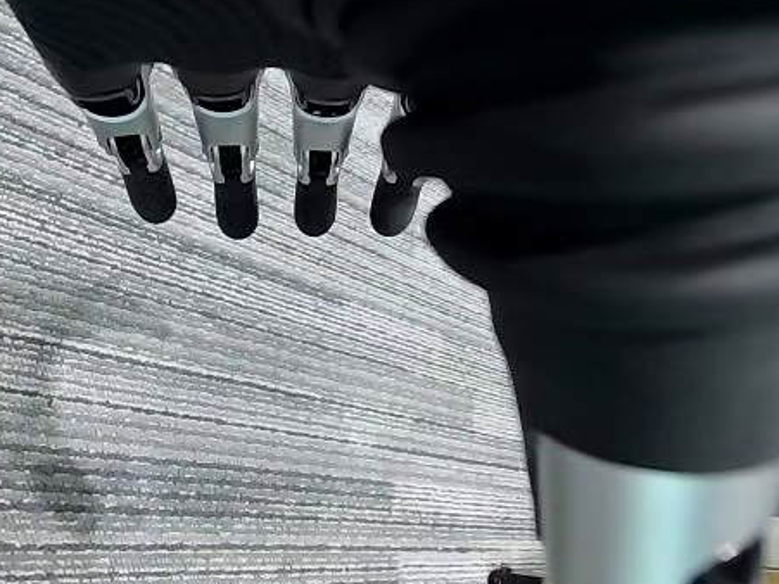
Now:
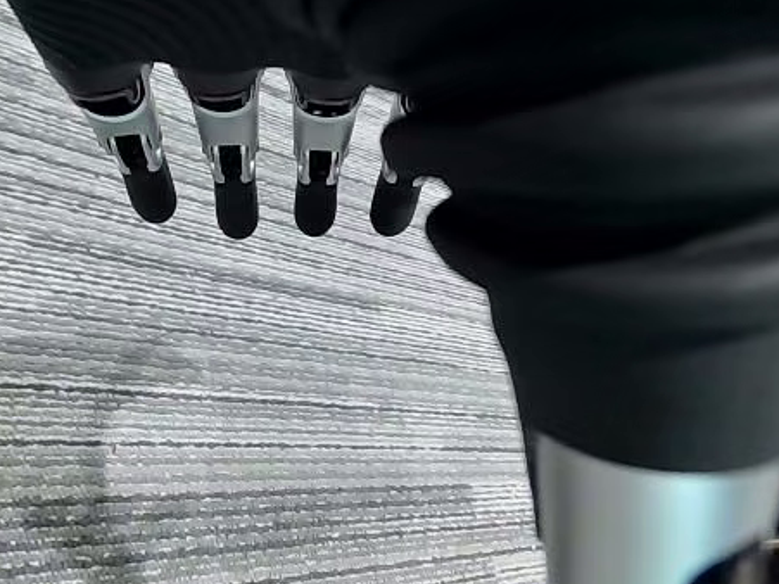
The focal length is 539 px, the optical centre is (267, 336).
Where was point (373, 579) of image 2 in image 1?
[282, 557]
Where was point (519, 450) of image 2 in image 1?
[446, 456]
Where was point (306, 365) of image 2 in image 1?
[258, 347]
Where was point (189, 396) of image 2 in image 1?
[135, 361]
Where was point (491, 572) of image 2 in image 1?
[394, 566]
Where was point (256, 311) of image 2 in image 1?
[219, 288]
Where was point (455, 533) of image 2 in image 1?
[368, 525]
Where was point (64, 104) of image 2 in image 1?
hidden
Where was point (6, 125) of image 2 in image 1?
out of view
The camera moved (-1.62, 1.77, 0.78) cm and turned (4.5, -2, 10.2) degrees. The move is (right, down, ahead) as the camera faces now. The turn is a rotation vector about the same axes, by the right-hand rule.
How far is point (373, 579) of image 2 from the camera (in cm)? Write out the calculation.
In image 1: (282, 557)
Lens distortion: small
Without the rotation = (282, 557) rotated by (-4.5, 2, -10.2) degrees = (346, 601)
Shift in x = 346 − 373 = -27 px
Pixels from centre = 346 − 267 = 79 px
Depth = (focal length × move right − pixels from centre × move ahead) ÷ shift = (539 × (-1.62) − 79 × 0.78) ÷ (-27) = (-873.18 − 61.62) ÷ (-27) = -934.8 ÷ (-27) = 34.6 cm
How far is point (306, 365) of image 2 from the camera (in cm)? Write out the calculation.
In image 1: (258, 347)
Lens distortion: small
Without the rotation = (258, 347) rotated by (-4.5, 2, -10.2) degrees = (283, 389)
Shift in y = 389 − 365 = 24 px
Pixels from centre = 389 − 336 = 53 px
Depth = (focal length × move down − pixels from centre × move ahead) ÷ shift = (539 × 1.77 − 53 × 0.78) ÷ 24 = (954.03 − 41.34) ÷ 24 = 912.69 ÷ 24 = 38.0 cm
